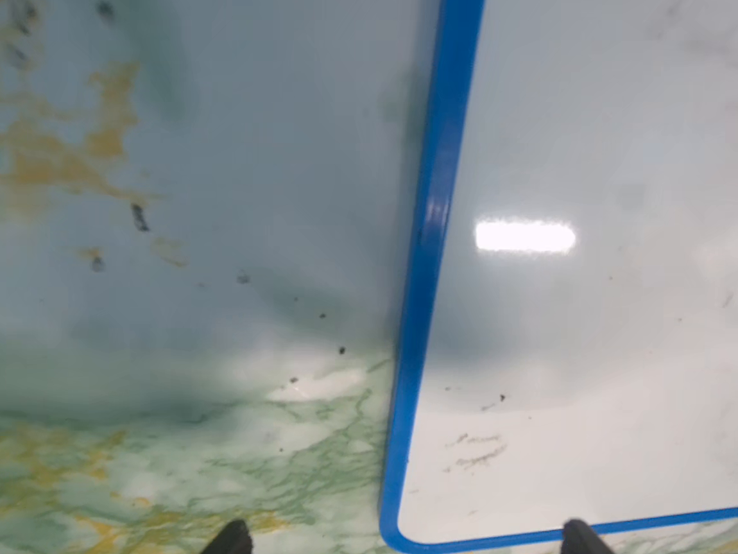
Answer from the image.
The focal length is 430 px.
To hide the part of the blue-framed whiteboard at pixel x=699, y=311, which half of the photo should you cover, the left or right?
[a] left
[b] right
Answer: b
Because of the blue-framed whiteboard at pixel x=699, y=311, which side of the frame is the safe lane, right or left?
[a] right
[b] left
Answer: b
